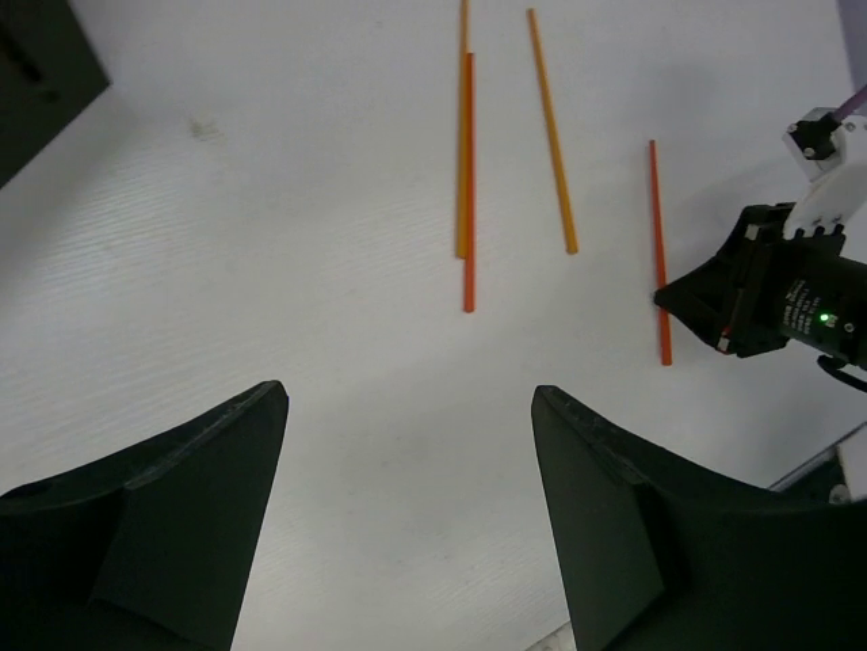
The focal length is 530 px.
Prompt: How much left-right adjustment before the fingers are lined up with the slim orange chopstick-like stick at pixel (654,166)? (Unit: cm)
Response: Right by 19.4 cm

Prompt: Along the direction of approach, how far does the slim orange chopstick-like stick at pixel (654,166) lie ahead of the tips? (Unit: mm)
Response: 308 mm

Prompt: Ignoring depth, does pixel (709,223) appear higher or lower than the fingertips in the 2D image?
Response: Higher

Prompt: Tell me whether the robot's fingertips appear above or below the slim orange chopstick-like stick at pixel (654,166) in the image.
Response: Below

